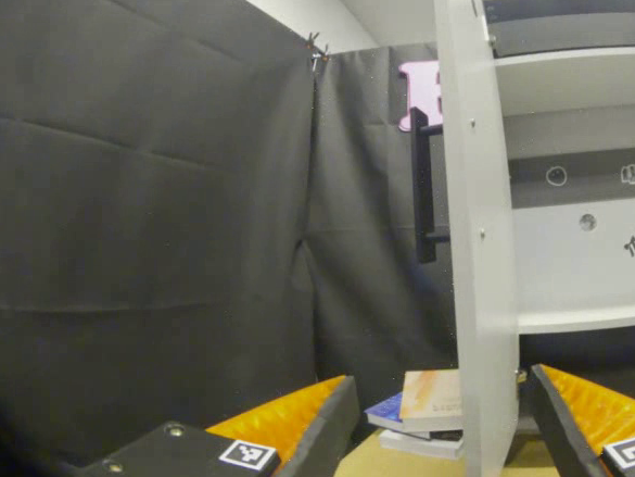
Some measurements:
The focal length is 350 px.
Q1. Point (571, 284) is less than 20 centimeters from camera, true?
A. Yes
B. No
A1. B

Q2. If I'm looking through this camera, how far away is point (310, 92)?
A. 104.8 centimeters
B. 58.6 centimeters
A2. A

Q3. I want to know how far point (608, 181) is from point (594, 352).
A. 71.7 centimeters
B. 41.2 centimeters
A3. B

